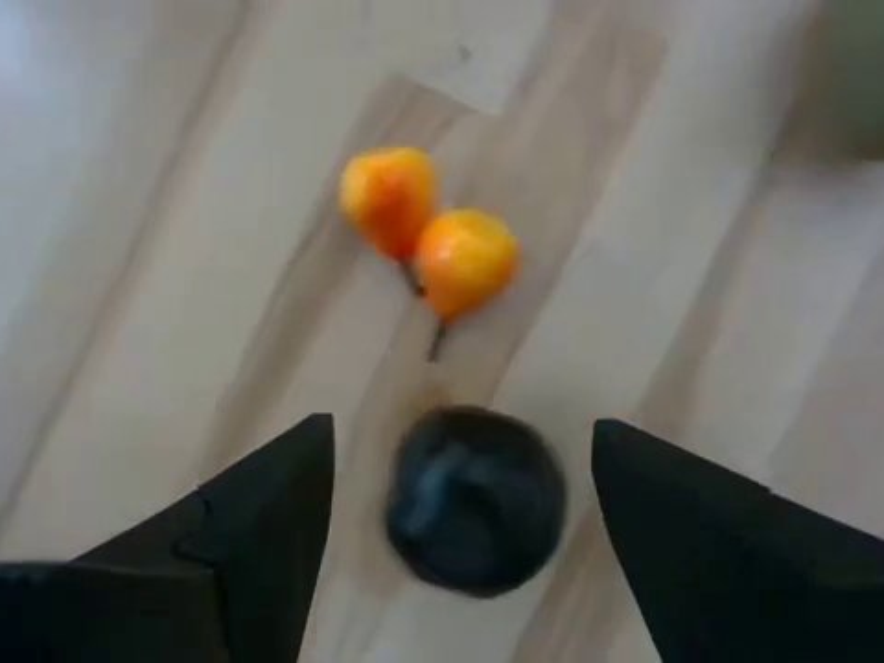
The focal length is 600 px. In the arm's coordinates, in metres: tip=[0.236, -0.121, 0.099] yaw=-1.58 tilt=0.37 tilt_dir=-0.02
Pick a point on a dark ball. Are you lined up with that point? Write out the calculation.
Dark ball: pixel (476, 496)
Going straight down, the gripper lands at: (444, 407)
Offset right in the picture ~ 0.007 m
Offset up in the picture ~ -0.021 m
Picture right, in the arm's axes = (cos(yaw), sin(yaw)) = (cos(-1.58), sin(-1.58)) = (-0.009, -1.000)
Picture up, in the arm's axes = (-sin(yaw), cos(yaw)) = (1.000, -0.009)
Move = offset right * picture right + offset up * picture up = 0.007 * (-0.009, -1.000) + (-0.021) * (1.000, -0.009) = (-0.021, -0.007) m
Target = tip + move = (0.236, -0.121) + (-0.021, -0.007) = (0.215, -0.128) m
Length of the move = sqrt((-0.021)**2 + (-0.007)**2) = 0.022 m
Lined up (within 0.02 m)? 0.022 >= 0.02, so no
